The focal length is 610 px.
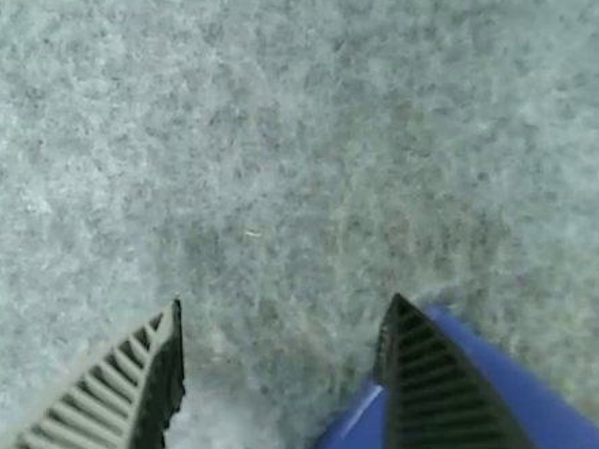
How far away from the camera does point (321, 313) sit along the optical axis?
0.450 ft

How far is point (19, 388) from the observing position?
13.0 centimetres

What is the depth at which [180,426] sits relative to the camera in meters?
0.13

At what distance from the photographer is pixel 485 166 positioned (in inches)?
5.63

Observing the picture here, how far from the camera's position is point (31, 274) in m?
0.13

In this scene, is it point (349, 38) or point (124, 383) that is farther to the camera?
point (349, 38)

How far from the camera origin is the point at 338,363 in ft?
0.45

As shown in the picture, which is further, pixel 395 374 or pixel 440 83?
pixel 440 83

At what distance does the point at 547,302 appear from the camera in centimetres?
14.3

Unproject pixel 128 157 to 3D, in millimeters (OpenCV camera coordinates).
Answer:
(-38, -15, 135)

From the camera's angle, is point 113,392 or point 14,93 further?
point 14,93

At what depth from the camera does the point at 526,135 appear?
0.14m

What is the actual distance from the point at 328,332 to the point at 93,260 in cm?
5.5

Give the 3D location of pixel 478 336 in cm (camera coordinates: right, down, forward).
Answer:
(3.8, 2.4, 13.3)

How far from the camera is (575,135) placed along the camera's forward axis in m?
0.14

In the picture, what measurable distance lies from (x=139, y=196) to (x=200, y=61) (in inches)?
1.31

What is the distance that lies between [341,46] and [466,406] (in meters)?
0.08

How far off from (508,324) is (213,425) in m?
0.07

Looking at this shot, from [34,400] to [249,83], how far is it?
0.278ft

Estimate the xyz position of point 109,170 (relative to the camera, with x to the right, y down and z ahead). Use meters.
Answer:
(-0.042, -0.012, 0.135)

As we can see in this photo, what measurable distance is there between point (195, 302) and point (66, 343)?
3.0 cm
